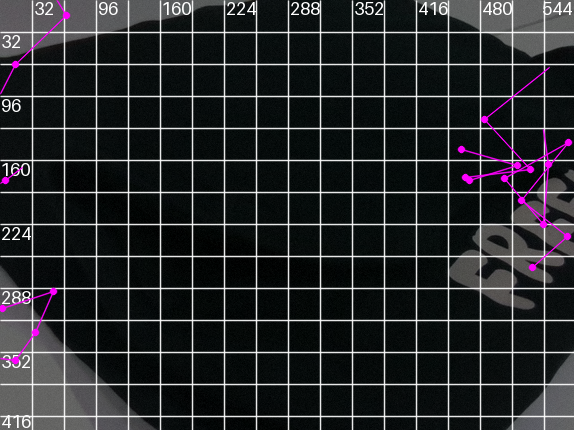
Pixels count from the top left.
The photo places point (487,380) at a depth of 253 millimeters.
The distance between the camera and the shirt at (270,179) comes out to 350 millimeters.
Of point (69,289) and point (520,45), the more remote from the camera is point (520,45).
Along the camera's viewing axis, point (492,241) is 327 millimeters out.
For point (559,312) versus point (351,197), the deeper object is point (351,197).
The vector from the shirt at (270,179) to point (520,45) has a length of 369 millimeters.
